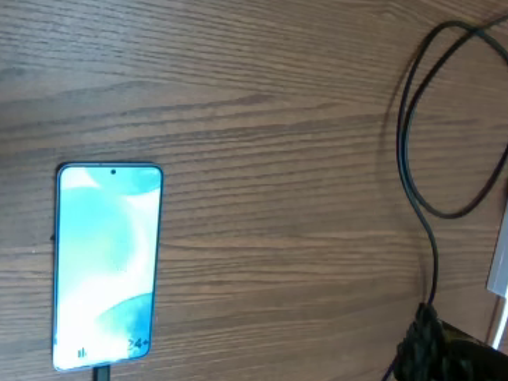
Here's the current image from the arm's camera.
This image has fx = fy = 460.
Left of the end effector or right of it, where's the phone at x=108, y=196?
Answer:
Left
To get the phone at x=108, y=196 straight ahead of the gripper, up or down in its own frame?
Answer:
Down
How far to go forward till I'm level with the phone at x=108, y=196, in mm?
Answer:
Around 209 millimetres
